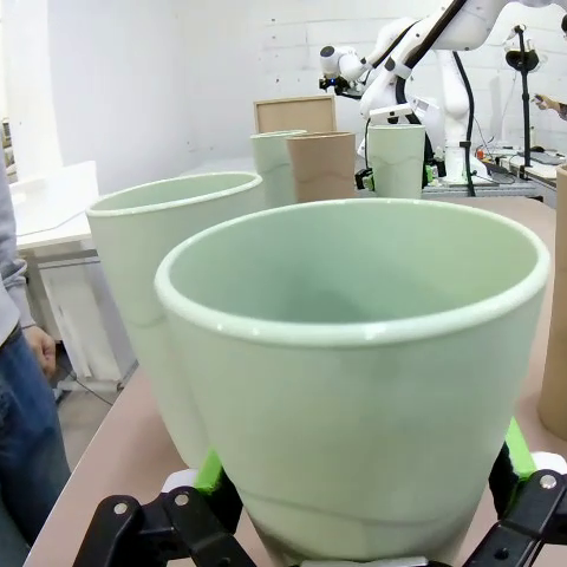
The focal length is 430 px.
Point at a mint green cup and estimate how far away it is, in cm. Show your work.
Pixel: (396, 147)
Edge pixels: (370, 161), (423, 161)
Size in pixels = 423 - 370 = 53 px
Physical size ≈ 8.0 cm
Depth = focal length × physical size / size in pixels = 430 × 8.0 / 53 = 64.9 cm
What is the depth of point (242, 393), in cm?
6.8
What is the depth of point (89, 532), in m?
0.076
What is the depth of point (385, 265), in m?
0.136
